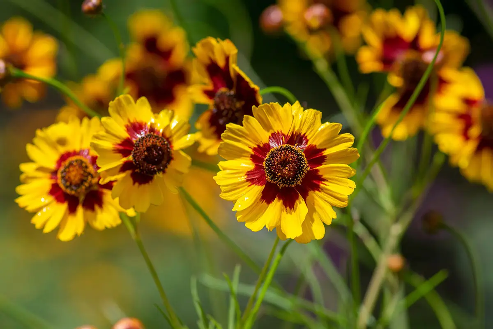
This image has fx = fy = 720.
What does the flower head near [286, 170] measure across?
1) 0.023 m 2) 0.033 m
=> 2)
What does the dark brown disc floret near [152, 154] measure across in metres?
=> 0.010 m
What does the red flower center near [285, 165] measure across?
1) 0.011 m 2) 0.022 m
=> 1)
Please compute the straight-line distance between the out-of-focus flower bud near [317, 16] and the dark brown disc floret near [152, 154].
1) 0.091 m 2) 0.022 m 3) 0.044 m 4) 0.010 m
=> 1)
What's nearer the camera in this picture, the out-of-focus flower bud near [317, 16] or the flower stem near [56, 86]?
1) the out-of-focus flower bud 2) the flower stem
=> 2)
Looking at this photo, what's the depth of the dark brown disc floret near [152, 154]?
1) 0.099 m 2) 0.031 m 3) 0.055 m 4) 0.179 m
=> 4)
Please tell me the depth of the red flower center near [285, 165] as seen from the camera.
1) 1.392 m 2) 0.347 m 3) 0.173 m 4) 0.695 m
=> 3)
